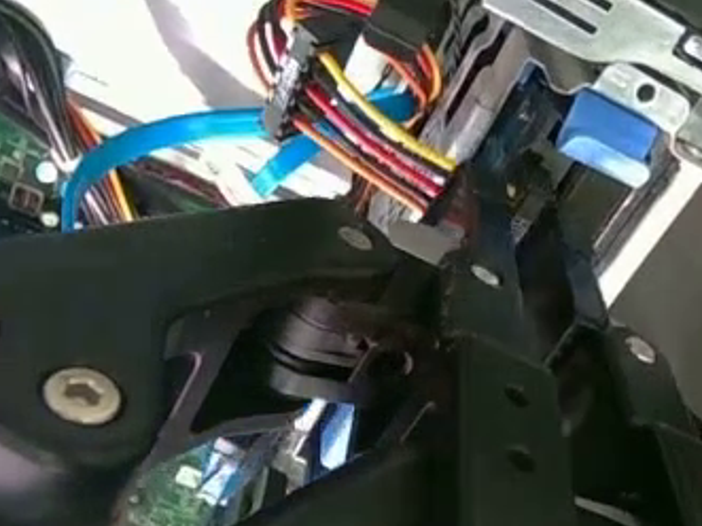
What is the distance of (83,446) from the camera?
0.068 m

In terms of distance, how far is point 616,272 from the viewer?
0.532ft

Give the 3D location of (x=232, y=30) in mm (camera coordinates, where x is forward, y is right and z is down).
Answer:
(303, -41, -81)

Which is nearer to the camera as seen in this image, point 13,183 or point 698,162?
point 698,162

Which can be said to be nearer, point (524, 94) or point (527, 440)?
point (527, 440)

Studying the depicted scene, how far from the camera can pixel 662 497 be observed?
89 millimetres

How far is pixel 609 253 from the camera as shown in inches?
6.38

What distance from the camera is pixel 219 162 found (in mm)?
263

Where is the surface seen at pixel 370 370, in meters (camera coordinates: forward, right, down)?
(0.109, 0.003, 0.014)

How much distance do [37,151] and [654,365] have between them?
0.838ft

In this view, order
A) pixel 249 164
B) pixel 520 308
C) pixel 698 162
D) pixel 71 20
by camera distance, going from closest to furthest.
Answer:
1. pixel 520 308
2. pixel 698 162
3. pixel 249 164
4. pixel 71 20

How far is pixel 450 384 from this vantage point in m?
0.089

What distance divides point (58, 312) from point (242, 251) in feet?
0.083

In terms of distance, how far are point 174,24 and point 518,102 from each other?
0.183 metres

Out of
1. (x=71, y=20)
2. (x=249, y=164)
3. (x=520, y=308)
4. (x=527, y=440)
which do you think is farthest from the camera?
(x=71, y=20)

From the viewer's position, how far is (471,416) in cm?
8.3

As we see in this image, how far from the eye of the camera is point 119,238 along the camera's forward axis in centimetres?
9.3

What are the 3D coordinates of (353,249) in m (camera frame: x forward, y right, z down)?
(0.110, 0.001, -0.002)

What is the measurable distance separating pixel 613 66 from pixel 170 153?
0.565 ft

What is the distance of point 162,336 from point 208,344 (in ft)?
0.039

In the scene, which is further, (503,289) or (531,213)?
(531,213)

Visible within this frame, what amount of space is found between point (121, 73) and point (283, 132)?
175mm

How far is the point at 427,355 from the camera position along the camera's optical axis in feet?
0.327
